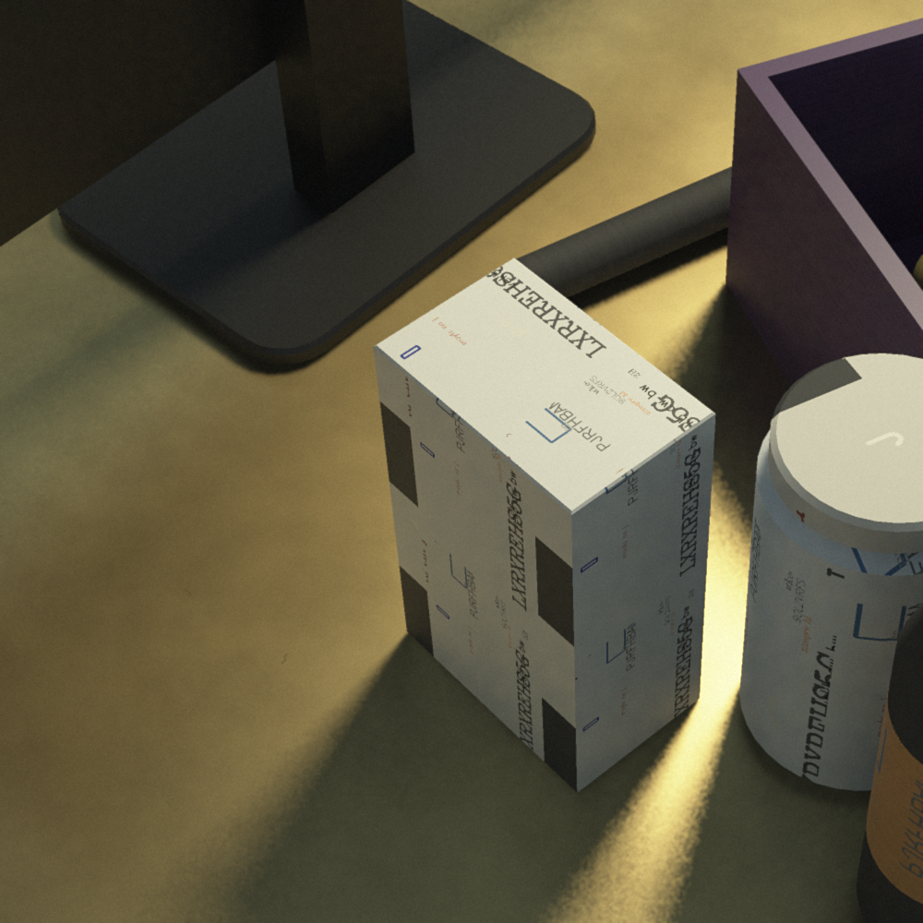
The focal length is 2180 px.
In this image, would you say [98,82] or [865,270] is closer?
[865,270]

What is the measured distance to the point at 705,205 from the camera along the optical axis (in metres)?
0.971

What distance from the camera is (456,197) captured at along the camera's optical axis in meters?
1.002

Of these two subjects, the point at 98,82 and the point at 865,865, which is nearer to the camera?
the point at 865,865

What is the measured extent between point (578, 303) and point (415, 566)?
0.672 feet

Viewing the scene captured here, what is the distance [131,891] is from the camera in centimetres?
78.4

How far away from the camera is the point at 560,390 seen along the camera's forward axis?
2.339 feet

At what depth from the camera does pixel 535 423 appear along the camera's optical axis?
0.704 m

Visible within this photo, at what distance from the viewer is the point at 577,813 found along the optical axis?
31.33 inches

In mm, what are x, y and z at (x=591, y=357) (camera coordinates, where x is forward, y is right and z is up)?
(722, 43, 34)

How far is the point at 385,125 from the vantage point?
0.995 meters

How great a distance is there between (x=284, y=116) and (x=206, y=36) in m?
0.072

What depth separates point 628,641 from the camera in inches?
29.79

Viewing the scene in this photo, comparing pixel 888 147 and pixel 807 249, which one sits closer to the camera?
pixel 807 249

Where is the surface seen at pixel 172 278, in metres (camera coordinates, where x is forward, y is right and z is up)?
(0.977, -0.130, 0.082)

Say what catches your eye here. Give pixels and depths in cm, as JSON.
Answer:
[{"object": "monitor", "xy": [233, 169], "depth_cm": 102.3}]

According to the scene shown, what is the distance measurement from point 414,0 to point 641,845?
1.663 feet

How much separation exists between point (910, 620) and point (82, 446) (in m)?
0.399
